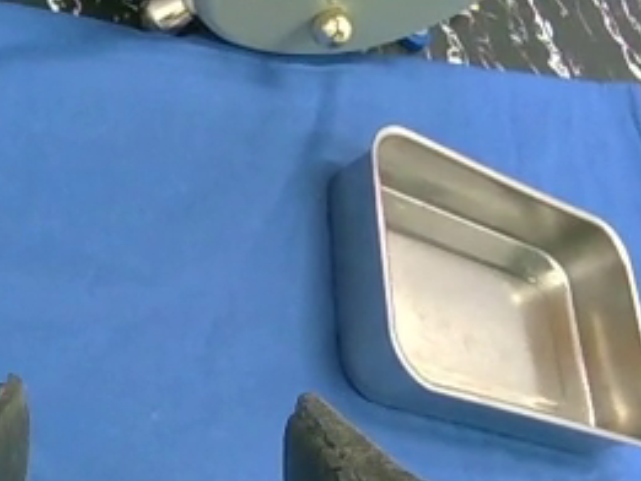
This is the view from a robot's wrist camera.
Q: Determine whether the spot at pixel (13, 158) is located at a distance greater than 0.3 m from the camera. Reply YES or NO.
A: YES
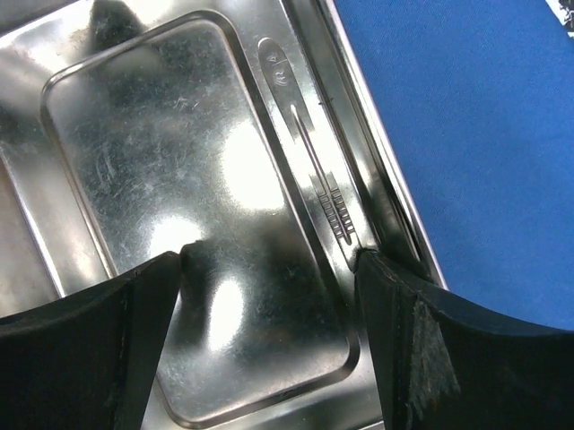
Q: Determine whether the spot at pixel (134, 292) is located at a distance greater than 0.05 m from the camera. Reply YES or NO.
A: YES
